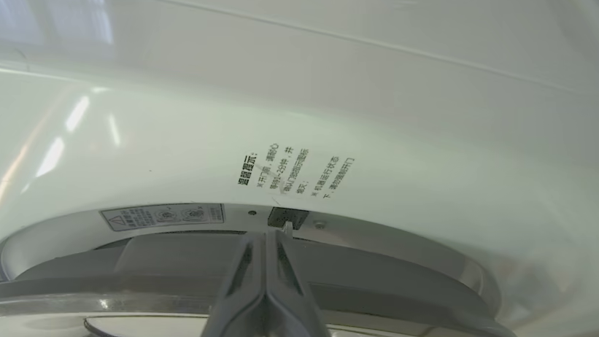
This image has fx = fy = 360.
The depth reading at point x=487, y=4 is 0.199 m.
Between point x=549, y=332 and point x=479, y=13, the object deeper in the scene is point x=549, y=332.
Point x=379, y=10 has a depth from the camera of 0.172 m.
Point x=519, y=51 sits 0.185 m from the camera.
